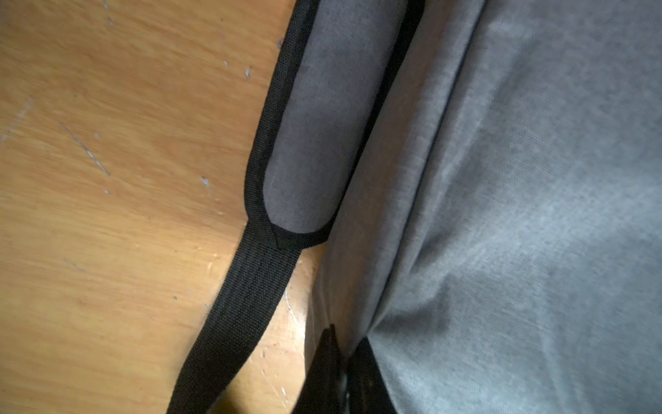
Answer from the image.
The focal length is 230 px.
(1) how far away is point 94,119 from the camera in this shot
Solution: Estimated at 11.9 centimeters.
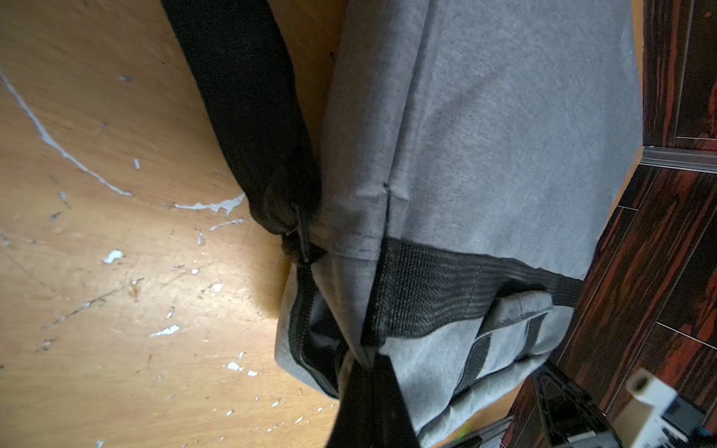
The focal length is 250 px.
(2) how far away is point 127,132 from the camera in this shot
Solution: Estimated at 10.2 centimeters.
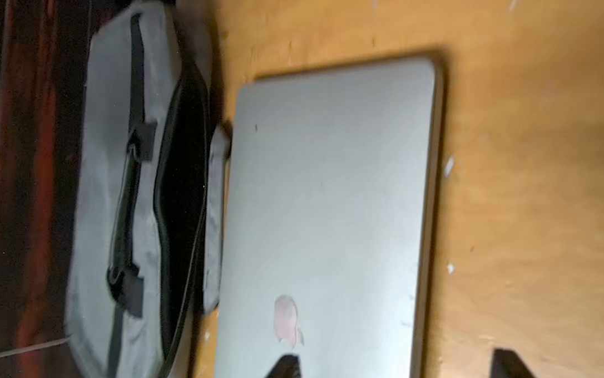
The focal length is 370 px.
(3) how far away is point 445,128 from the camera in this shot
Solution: Estimated at 17.2 centimeters.
